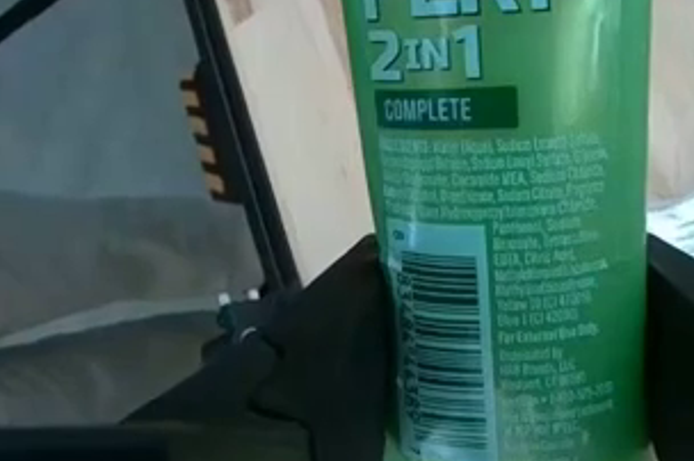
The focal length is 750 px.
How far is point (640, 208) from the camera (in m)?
0.089
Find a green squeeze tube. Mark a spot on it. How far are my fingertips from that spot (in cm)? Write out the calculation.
Where the fingertips would meet: pixel (523, 277), depth ≈ 10.9 cm
Green squeeze tube: pixel (498, 42), depth ≈ 7.8 cm
Ahead = object depth - fingertip depth = 7.8 - 10.9 = -3.1 cm
Right of the fingertips ≈ -0.6 cm
Down from the fingertips ≈ -3.0 cm
Distance = √(ahead² + right² + down²) = √((-3.1)² + (-0.6)² + (-3.0)²) = 4.4 cm
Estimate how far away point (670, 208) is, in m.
0.290
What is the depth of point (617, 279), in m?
0.086
